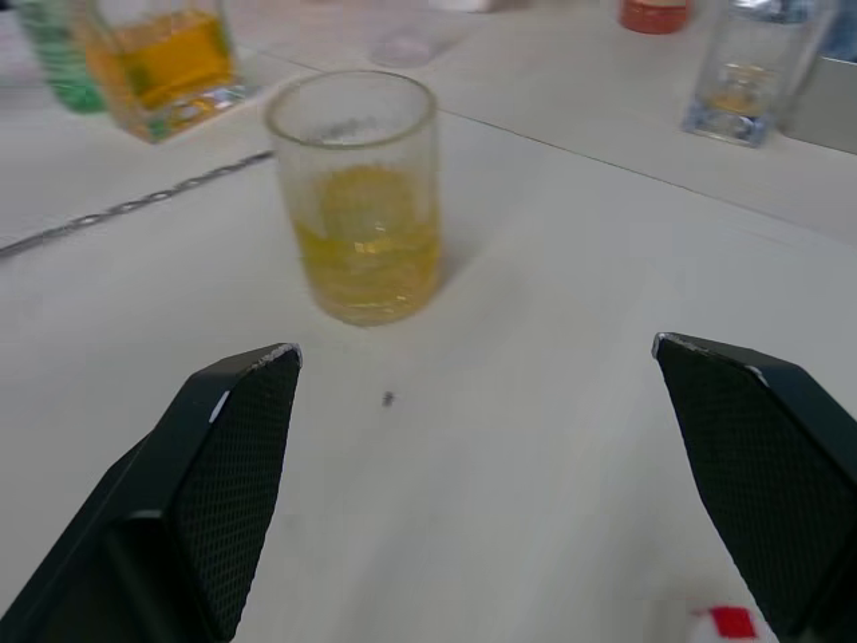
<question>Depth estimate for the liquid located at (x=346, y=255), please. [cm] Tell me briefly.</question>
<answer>Maybe 22.5 cm.</answer>
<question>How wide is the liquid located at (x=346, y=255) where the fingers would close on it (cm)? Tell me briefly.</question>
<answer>The liquid located at (x=346, y=255): about 6.3 cm.</answer>
